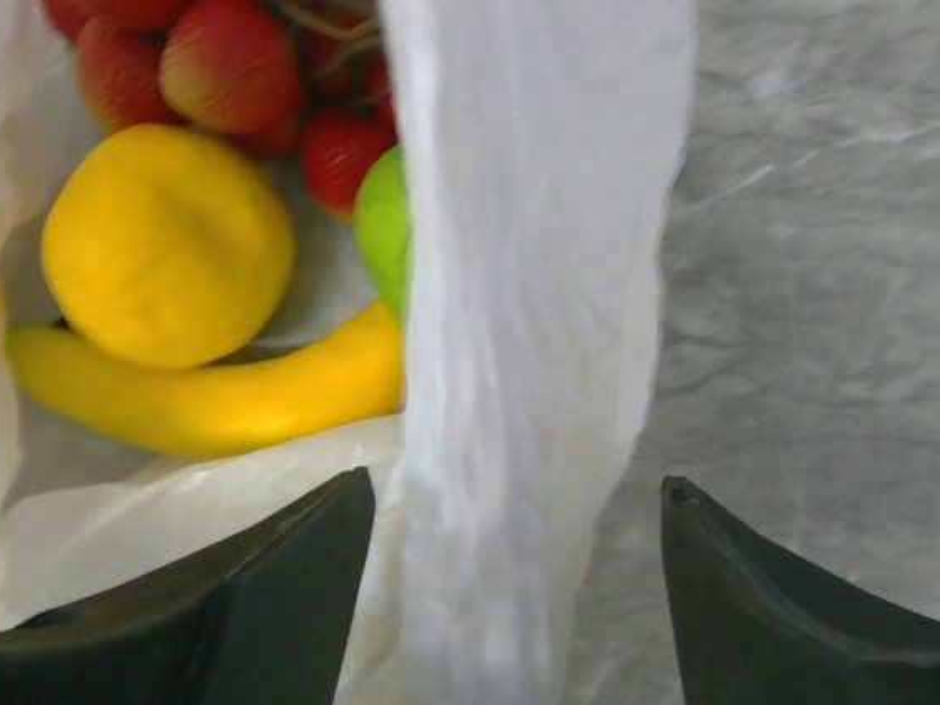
The yellow lemon @ x=169, y=233 won't move. To reach it, does the banana @ x=217, y=410 go up or down in the image?
Answer:
Up.
Along the horizontal axis, does the gripper sit right of the banana @ x=217, y=410?
Answer:
Yes.
Which horizontal way, in image terms, does the yellow lemon @ x=169, y=233 need to be moved to align with the gripper?
Answer:
Right.
